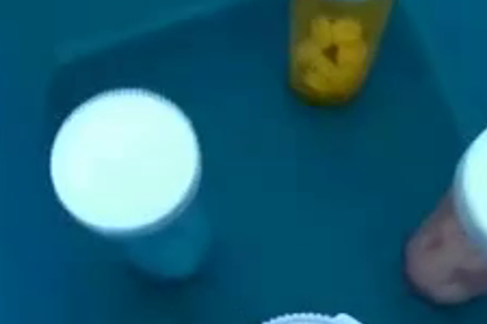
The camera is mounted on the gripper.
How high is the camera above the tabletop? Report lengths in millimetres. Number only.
177
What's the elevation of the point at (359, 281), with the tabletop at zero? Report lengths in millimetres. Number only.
0
